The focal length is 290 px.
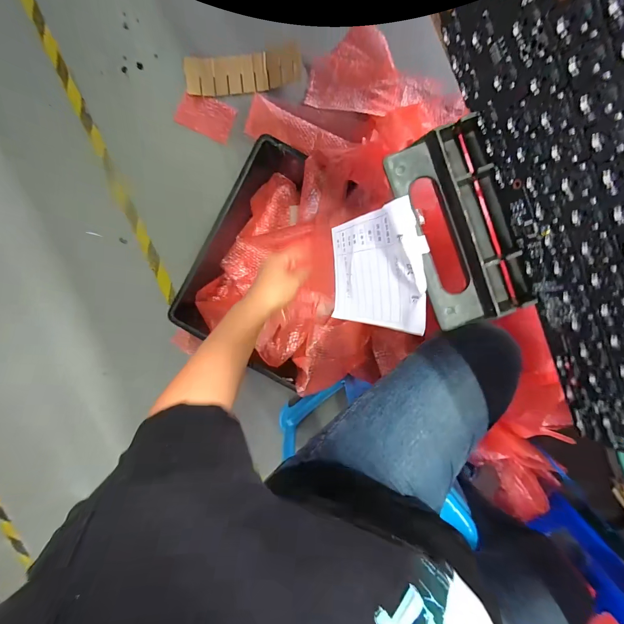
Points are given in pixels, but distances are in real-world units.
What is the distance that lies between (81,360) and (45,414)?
0.270 metres

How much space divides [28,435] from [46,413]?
0.323 ft

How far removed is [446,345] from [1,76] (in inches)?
59.54

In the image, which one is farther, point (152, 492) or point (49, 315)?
point (49, 315)

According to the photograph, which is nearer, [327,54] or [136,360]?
[327,54]

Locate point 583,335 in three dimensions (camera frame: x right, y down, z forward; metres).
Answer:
(0.172, 0.015, 0.184)

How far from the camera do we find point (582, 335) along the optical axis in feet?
0.607

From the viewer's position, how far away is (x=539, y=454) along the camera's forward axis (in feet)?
2.710

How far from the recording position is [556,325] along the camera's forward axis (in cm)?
19.8

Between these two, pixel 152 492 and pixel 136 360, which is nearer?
pixel 152 492

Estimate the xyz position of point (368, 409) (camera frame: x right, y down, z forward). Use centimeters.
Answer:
(8.5, 14.7, 44.0)

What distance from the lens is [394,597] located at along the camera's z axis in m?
0.194

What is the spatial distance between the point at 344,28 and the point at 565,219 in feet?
3.445

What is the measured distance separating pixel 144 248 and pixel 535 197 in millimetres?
1073

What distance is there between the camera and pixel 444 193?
210 mm

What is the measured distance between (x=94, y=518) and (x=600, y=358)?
0.329 m

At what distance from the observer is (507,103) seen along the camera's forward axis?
0.582 ft

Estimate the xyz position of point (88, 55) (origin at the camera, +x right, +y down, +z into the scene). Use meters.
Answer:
(-0.690, -0.791, 0.900)

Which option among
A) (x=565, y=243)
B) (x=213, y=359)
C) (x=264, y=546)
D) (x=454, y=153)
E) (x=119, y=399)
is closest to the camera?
(x=565, y=243)

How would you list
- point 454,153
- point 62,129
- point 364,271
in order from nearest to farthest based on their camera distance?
point 454,153 < point 364,271 < point 62,129

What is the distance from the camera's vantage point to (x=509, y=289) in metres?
0.231

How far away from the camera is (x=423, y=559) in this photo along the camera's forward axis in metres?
0.239

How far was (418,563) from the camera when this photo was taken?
0.753 ft
